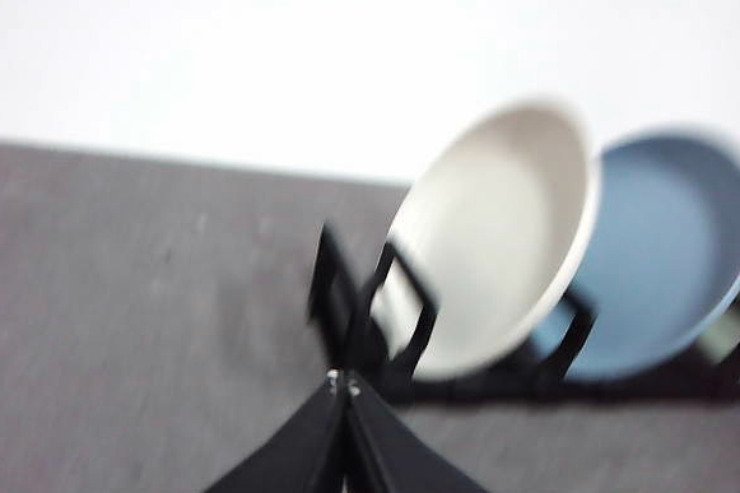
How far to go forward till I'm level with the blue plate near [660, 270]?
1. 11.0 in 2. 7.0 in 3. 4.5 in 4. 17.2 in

1

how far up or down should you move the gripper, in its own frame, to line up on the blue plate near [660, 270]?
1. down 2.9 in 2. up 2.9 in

1

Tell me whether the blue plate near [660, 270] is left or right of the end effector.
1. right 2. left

1

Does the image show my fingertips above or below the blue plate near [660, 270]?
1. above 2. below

2

